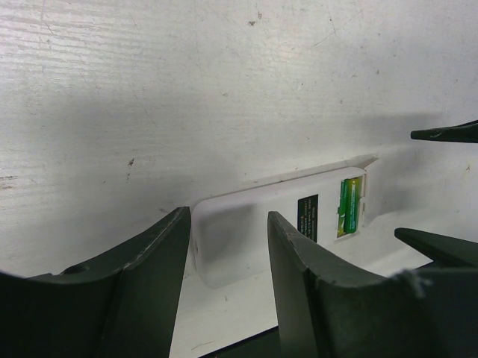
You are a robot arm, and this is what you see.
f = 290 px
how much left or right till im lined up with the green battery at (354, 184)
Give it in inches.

It comes to 3.4 inches right.

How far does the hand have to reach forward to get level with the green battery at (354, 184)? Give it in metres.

About 0.049 metres along the axis.

